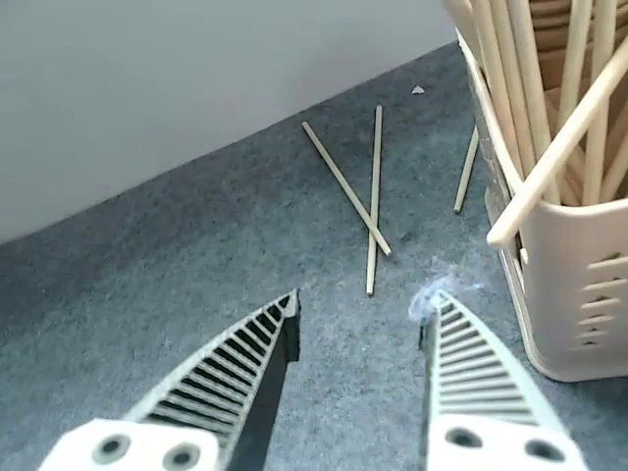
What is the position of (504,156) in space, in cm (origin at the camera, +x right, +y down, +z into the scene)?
(6.2, -2.6, 14.4)

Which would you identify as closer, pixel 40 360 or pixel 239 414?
pixel 239 414

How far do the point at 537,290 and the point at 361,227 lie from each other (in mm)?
177

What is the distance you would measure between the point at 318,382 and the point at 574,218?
20.1 cm

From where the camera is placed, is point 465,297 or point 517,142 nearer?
point 517,142

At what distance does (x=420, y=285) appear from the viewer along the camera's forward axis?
298 millimetres

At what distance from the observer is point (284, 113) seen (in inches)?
17.95

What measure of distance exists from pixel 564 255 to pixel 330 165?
0.263m

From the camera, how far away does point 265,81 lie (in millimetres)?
428

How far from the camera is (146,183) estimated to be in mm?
490

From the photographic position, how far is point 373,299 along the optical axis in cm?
30.4

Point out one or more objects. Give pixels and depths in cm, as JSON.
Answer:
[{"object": "pale wall", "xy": [177, 78], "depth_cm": 41.4}, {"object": "basket", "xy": [564, 286], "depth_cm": 16.1}]

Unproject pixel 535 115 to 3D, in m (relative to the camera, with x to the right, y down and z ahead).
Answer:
(0.079, -0.043, 0.159)

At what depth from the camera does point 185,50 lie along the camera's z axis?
396 mm

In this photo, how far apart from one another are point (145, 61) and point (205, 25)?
0.213 feet

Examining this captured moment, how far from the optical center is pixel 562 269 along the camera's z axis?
0.153 metres

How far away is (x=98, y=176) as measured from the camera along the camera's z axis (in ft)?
1.580

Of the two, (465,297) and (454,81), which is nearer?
(465,297)
